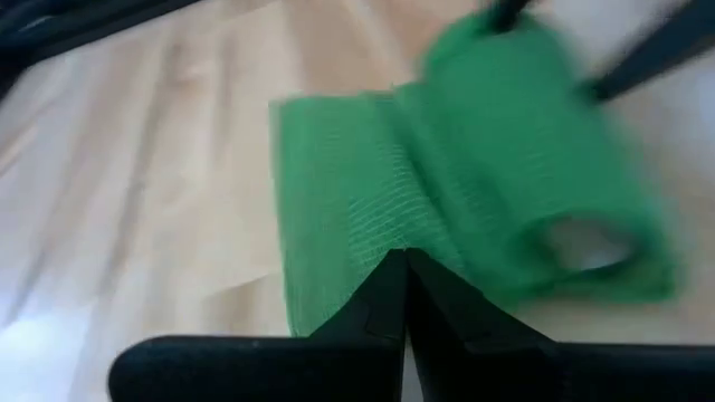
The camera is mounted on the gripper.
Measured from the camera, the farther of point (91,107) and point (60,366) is point (91,107).
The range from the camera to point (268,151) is 170 mm.
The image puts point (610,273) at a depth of 101 mm.
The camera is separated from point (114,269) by 149 mm.
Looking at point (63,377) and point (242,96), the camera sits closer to point (63,377).
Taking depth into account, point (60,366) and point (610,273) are 183 mm apart.
